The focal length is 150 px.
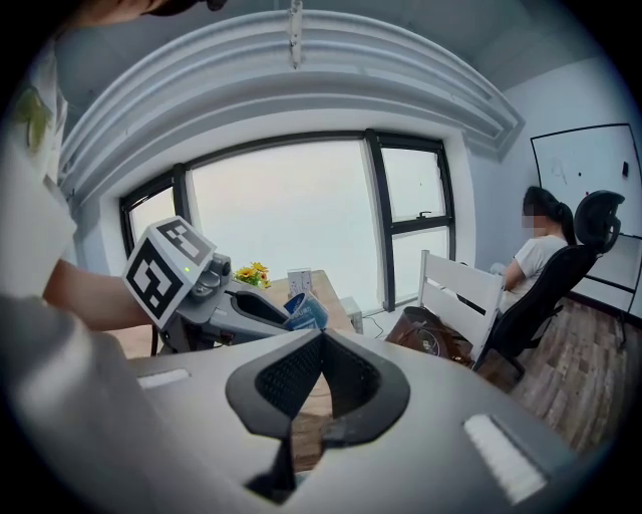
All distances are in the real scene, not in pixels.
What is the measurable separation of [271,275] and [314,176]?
89.9 centimetres

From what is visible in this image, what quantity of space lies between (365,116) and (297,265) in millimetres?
1291

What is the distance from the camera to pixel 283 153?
1.074 m

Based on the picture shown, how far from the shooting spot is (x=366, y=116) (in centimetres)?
87.3

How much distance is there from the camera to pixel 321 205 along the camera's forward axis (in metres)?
1.200

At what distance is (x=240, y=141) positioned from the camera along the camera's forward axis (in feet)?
3.047

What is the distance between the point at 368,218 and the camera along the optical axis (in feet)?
4.198

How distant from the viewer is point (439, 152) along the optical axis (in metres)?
1.204

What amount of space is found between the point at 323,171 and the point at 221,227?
96.9 centimetres

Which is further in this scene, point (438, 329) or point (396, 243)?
point (396, 243)

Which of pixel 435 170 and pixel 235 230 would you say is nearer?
pixel 235 230

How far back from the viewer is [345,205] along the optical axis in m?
1.229

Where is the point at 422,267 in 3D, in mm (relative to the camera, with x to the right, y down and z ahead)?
(431, 56, 586)

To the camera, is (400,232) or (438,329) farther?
(400,232)

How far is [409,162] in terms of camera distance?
48.03 inches

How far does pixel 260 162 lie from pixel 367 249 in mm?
1175

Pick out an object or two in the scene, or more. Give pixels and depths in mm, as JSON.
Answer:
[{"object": "tape", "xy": [302, 310], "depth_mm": 171}]

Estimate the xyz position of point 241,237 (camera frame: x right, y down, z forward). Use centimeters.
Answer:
(-67.3, -14.1, 115.0)
